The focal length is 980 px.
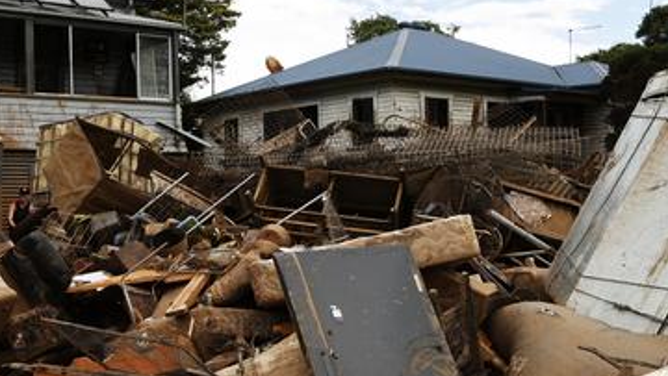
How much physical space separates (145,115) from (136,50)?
1.33m

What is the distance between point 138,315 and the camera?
6.92m

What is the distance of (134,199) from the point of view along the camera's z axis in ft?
34.9

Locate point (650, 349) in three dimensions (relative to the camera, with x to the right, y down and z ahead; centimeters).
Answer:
(193, 99, 589)

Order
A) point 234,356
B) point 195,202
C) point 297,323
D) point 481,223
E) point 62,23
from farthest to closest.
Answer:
point 62,23 > point 195,202 > point 481,223 > point 234,356 > point 297,323

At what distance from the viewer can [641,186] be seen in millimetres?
6764

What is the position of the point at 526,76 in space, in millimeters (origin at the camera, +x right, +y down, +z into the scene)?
(4385, -2541, 22096)

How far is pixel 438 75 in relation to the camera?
20519 mm

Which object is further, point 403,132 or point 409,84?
point 409,84

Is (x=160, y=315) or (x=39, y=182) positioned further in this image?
(x=39, y=182)

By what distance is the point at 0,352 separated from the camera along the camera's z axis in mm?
6676

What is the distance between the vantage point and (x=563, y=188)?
30.7 ft

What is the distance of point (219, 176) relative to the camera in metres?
11.4

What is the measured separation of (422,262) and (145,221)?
427 cm

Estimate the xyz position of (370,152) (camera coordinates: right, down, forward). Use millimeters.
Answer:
(379, -368, 10222)

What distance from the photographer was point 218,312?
5.99m

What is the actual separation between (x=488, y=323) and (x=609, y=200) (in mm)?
1571

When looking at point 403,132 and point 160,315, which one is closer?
point 160,315

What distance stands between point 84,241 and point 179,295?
3.13m

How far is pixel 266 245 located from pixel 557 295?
2.24 metres

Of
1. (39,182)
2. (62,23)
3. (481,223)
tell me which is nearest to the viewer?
(481,223)

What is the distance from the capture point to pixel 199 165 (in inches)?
481

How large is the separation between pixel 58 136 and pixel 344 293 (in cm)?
743
